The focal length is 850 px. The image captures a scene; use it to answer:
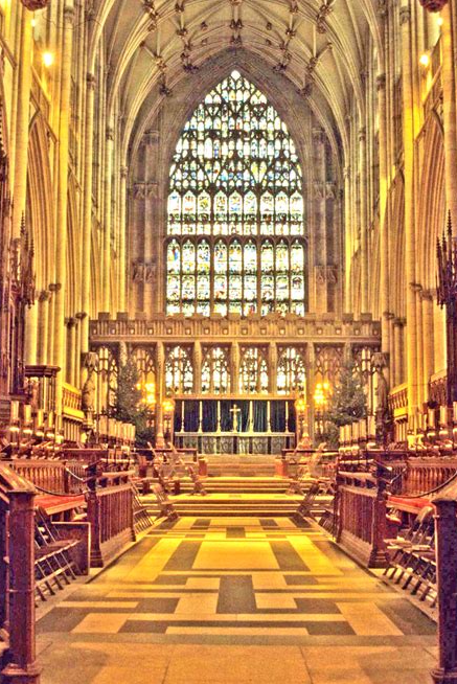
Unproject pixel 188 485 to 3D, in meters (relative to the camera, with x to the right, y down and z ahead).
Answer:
(-1.02, 3.71, 21.88)

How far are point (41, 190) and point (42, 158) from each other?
0.96 meters

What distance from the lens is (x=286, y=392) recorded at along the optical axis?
31142 mm

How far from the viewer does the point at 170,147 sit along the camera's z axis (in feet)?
143

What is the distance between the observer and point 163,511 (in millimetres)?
15981

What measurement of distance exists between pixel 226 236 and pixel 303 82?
8.71 m

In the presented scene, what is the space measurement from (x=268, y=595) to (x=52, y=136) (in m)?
21.0

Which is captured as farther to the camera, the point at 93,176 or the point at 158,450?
the point at 93,176

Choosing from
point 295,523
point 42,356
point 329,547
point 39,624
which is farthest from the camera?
point 42,356

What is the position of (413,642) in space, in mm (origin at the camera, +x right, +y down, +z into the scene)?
(1191, 1935, 5443)

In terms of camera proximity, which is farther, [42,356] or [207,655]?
[42,356]

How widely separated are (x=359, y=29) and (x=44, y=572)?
32367 mm

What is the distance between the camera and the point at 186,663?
4853mm

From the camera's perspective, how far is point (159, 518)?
15863 millimetres

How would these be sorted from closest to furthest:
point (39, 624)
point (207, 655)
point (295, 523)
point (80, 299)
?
point (207, 655)
point (39, 624)
point (295, 523)
point (80, 299)

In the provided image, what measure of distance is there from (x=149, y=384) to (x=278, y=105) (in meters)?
20.2

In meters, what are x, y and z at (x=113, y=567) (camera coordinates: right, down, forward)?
(-1.25, 2.45, 9.20)

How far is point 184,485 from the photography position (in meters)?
21.9

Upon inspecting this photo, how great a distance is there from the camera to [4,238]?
609 inches

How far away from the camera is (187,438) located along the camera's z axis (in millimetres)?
30511

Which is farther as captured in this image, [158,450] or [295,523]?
[158,450]

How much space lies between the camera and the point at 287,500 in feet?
59.7

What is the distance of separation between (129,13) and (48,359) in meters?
18.8
